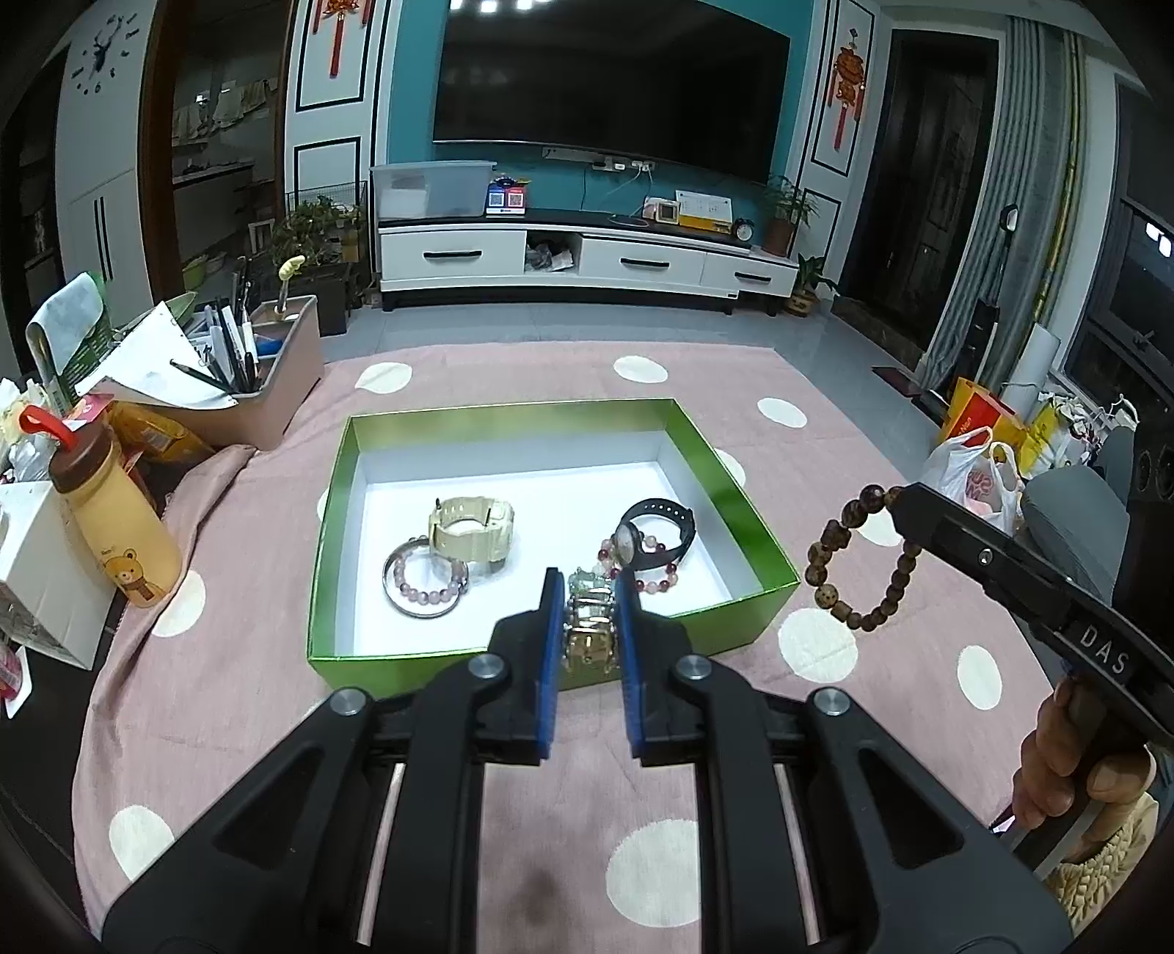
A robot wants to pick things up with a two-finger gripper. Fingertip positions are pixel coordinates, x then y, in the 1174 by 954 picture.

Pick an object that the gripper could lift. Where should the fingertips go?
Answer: [[413, 553], [534, 541]]

